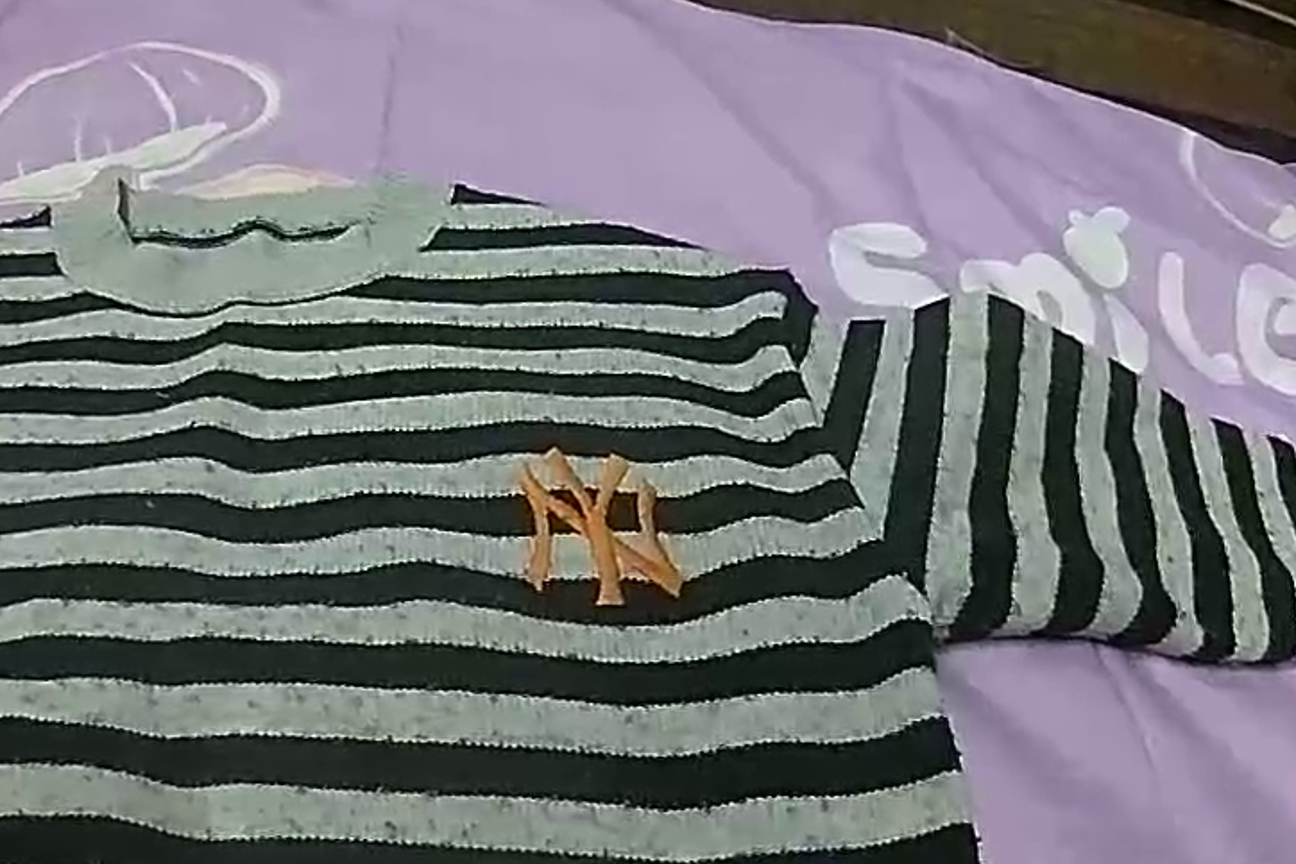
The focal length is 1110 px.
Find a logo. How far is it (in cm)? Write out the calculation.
Pixel: (546, 487)
Endpoints: (533, 532), (656, 520)
Apparent size = √((656 − 533)² + (532 − 520)²) = 124 px
Physical size ≈ 3.6 cm
Depth = focal length × physical size ÷ apparent size = 1110 × 3.6 ÷ 124 = 32.2 cm
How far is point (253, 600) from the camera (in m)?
0.292
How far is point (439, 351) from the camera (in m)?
0.366
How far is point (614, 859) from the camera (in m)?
0.253
